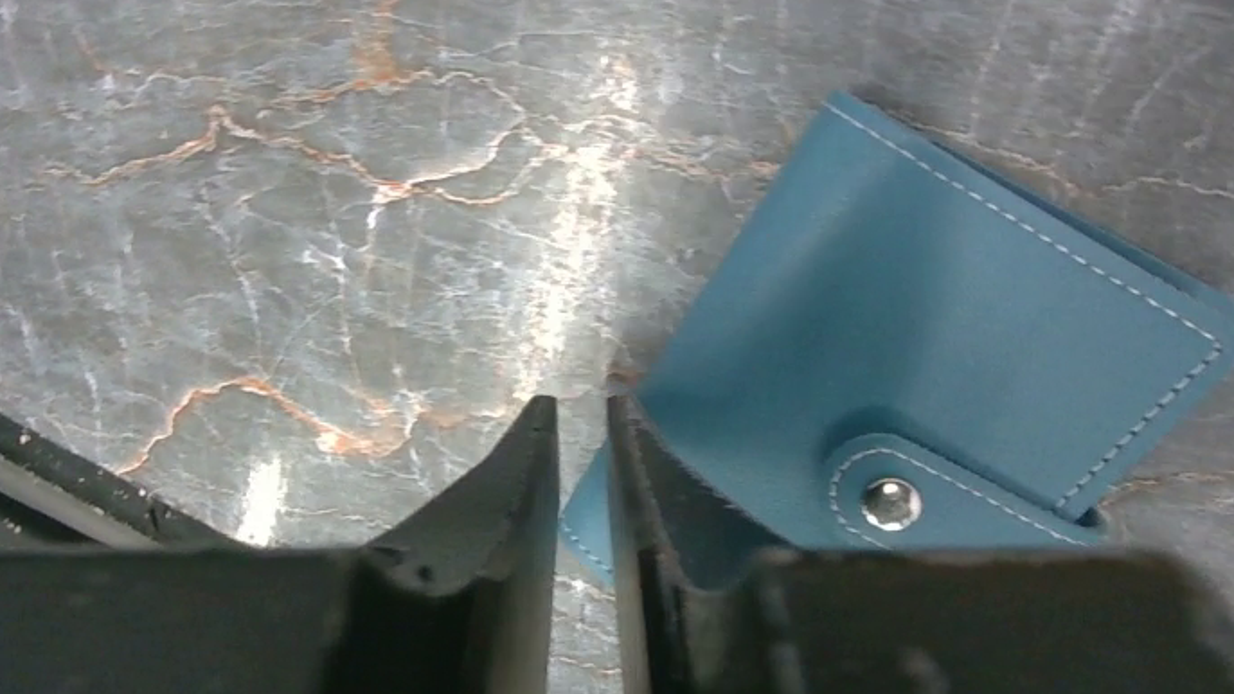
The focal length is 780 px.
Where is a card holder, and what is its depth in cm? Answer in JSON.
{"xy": [929, 329], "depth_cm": 13.0}
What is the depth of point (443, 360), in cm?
18.1
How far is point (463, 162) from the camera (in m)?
0.168
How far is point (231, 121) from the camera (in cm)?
18.4
